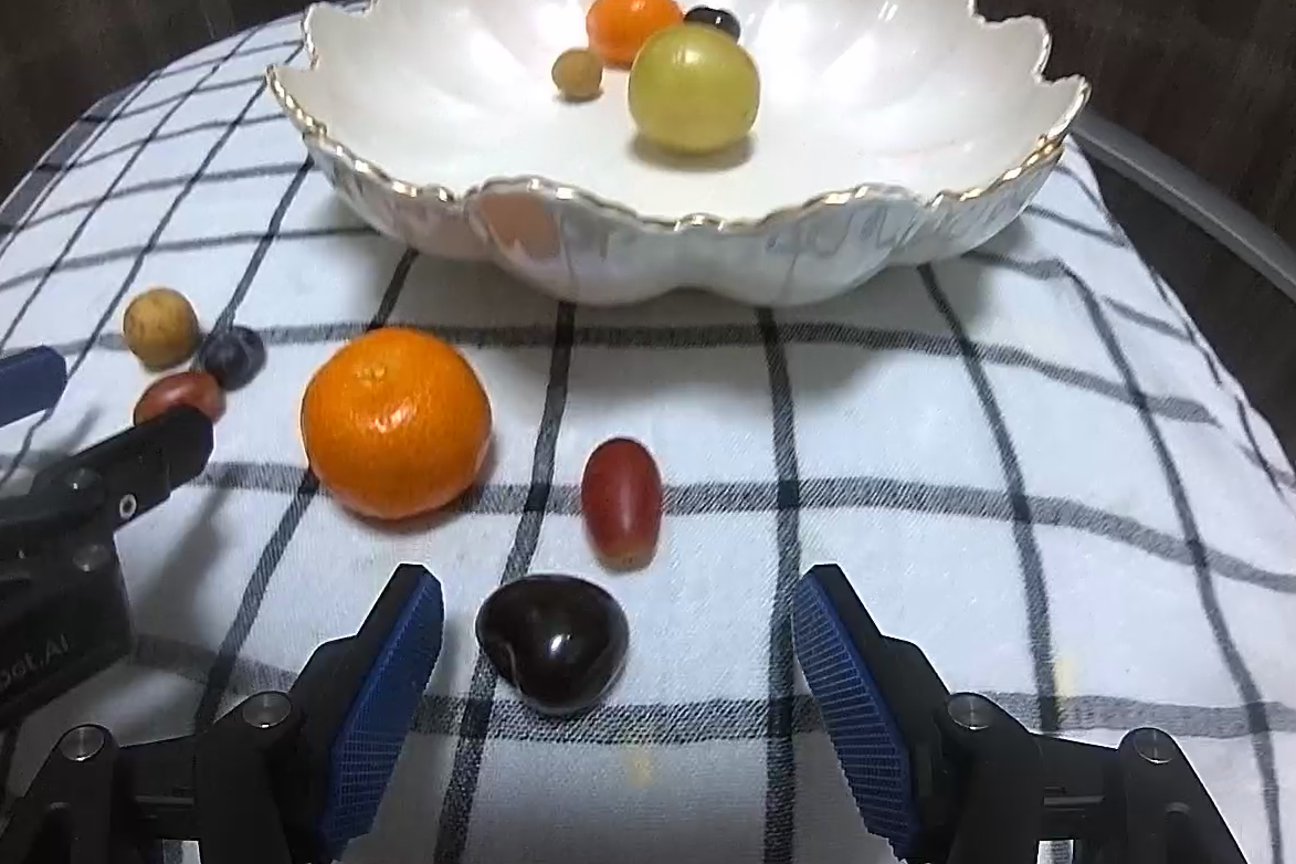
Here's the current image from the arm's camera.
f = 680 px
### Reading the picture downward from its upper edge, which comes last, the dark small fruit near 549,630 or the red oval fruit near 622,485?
the dark small fruit

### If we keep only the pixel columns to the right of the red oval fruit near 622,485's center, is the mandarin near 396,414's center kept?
no

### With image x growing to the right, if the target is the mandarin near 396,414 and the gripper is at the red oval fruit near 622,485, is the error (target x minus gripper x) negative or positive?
negative

